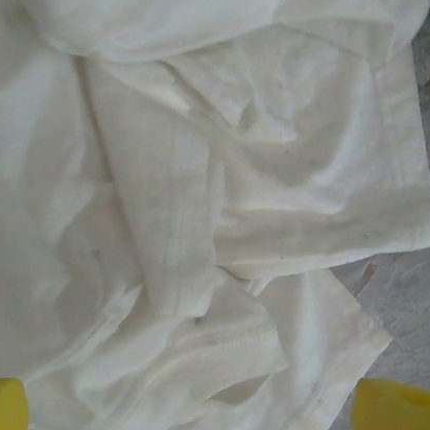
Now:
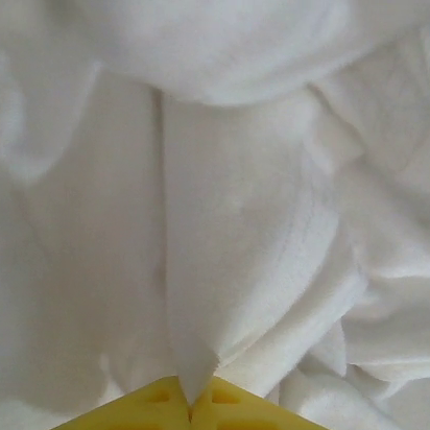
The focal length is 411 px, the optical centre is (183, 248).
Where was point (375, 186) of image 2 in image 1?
[226, 145]
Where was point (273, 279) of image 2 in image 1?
[148, 175]
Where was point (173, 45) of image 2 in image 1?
[75, 26]
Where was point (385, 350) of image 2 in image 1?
[242, 254]
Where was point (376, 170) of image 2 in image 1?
[226, 136]
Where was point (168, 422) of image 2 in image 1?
on the gripper
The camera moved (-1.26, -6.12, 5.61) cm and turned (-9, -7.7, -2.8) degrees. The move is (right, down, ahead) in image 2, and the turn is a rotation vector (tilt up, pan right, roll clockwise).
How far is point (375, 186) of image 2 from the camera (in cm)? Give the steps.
In image 1: (226, 145)
Lens distortion: small
Corrected for the turn = (226, 145) rotated by (9, 7.7, 2.8) degrees = (294, 73)
Shift in y = 73 - 186 = -113 px
Pixels from centre = 73 - 248 = -175 px
Depth = (focal length × move down - pixels from centre × move ahead) / shift = (411 × (-6.12) - (-175) × 5.61) / (-113) = (-2515.32 - (-981.75)) / (-113) = -1533.57 / (-113) = 13.6 cm
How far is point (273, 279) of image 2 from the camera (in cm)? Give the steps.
In image 1: (148, 175)
Lens distortion: small
Corrected for the turn = (148, 175) rotated by (9, 7.7, 2.8) degrees = (209, 106)
Shift in y = 106 - 279 = -173 px
Pixels from centre = 106 - 248 = -142 px
Depth = (focal length × move down - pixels from centre × move ahead) / shift = (411 × (-6.12) - (-142) × 5.61) / (-173) = (-2515.32 - (-796.62)) / (-173) = -1718.7 / (-173) = 9.9 cm
